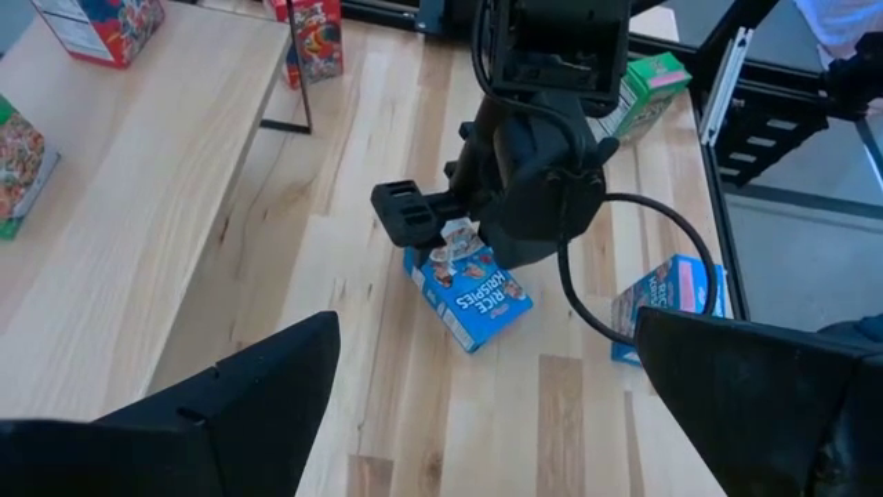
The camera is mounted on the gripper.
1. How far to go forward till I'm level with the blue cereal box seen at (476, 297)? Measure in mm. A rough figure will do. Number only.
296
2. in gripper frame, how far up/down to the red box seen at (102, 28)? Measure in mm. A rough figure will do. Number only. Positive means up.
+100
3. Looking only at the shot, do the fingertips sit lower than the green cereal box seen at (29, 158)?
yes
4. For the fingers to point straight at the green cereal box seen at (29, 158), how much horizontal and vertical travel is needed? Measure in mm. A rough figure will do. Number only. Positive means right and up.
(-283, +15)
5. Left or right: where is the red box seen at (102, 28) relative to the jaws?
left
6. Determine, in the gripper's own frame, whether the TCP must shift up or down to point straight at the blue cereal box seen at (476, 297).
down
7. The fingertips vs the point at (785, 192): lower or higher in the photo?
lower
